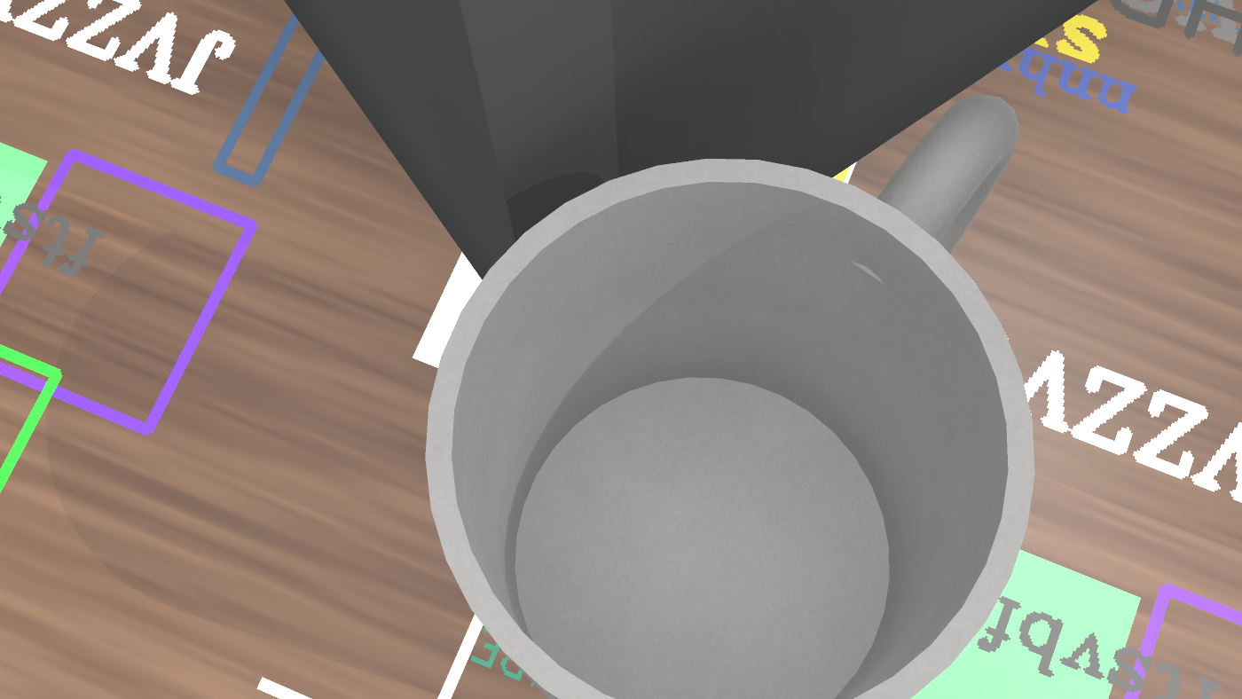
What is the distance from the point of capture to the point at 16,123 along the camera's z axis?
294mm

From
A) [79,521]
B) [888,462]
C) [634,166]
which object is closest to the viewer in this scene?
[634,166]

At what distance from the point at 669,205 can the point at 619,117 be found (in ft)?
0.050

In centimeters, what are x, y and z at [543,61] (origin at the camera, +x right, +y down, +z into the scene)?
(-0.9, -3.2, 17.3)

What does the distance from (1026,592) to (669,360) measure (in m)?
0.073

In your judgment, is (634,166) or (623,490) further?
(623,490)

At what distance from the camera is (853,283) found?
20.7cm

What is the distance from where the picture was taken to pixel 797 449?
0.270m

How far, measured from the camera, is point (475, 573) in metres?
0.175

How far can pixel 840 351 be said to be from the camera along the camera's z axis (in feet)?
0.767

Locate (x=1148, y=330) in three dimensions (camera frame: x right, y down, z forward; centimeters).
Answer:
(9.4, -0.3, 28.0)

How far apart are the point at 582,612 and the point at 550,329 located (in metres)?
0.068

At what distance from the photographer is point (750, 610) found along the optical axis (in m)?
0.263

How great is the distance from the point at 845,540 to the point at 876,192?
0.066 m

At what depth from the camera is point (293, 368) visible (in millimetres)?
280

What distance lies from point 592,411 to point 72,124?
4.47 inches

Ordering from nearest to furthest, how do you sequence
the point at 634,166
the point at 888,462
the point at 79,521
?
the point at 634,166, the point at 888,462, the point at 79,521

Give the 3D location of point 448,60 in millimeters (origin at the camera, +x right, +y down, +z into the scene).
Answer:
(-19, -33, 176)

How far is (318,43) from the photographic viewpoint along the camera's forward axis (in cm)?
29.2

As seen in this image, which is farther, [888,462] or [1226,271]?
[1226,271]

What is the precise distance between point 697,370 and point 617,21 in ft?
0.337

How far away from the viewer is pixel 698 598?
0.864ft

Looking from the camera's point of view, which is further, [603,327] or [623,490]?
[623,490]
